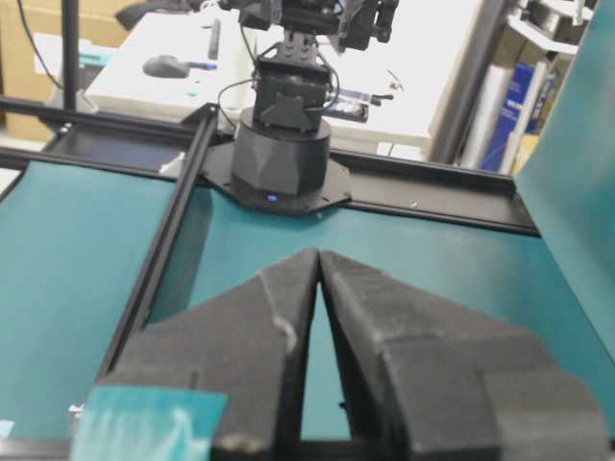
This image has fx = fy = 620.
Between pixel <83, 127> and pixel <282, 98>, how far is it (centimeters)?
35.7 cm
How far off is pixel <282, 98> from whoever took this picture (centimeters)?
76.2 cm
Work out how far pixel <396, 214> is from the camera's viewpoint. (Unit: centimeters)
87.2 cm
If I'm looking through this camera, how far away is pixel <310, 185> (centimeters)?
83.6 cm
